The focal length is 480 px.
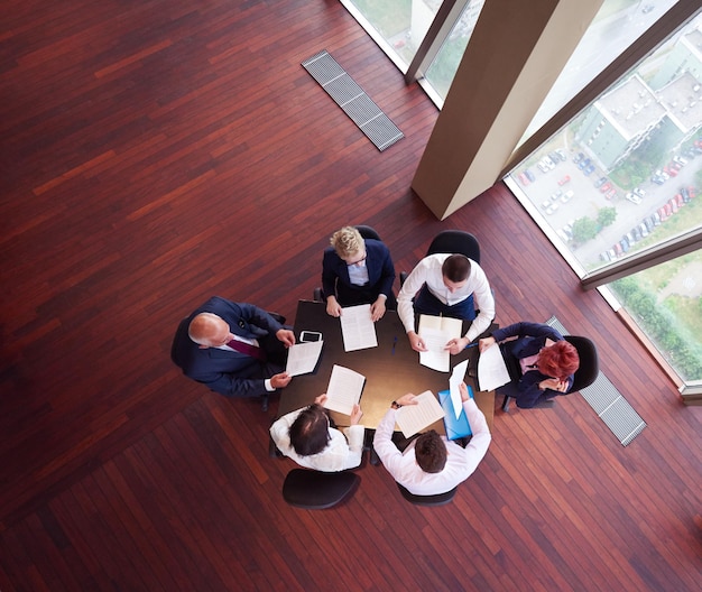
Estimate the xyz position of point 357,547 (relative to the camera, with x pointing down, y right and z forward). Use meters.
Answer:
(1.98, 0.05, 3.79)

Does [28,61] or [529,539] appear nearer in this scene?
[529,539]

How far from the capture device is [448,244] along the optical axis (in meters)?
3.51

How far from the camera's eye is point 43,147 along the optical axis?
487 centimetres

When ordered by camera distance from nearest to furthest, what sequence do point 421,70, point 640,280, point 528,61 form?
point 528,61, point 640,280, point 421,70

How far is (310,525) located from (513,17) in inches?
150

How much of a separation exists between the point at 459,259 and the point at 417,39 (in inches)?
127

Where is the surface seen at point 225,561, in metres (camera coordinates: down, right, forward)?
(2.05, -0.97, 3.72)

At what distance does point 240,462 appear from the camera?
13.1 feet

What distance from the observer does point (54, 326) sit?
4.30 meters

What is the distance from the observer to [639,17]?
3133 millimetres

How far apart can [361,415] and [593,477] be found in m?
2.39

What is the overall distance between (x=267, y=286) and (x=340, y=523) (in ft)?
6.95

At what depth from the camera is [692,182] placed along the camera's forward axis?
3498 millimetres

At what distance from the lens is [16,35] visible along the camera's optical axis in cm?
525

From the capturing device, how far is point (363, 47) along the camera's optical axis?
17.8 ft

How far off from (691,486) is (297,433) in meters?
3.59

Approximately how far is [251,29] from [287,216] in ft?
7.74

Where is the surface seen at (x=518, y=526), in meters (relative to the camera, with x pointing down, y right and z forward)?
(1.87, 1.36, 3.91)

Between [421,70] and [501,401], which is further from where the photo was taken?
[421,70]

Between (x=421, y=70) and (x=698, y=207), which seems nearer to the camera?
(x=698, y=207)

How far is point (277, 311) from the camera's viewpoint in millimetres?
4406

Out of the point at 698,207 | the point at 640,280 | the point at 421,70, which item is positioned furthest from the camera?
the point at 421,70
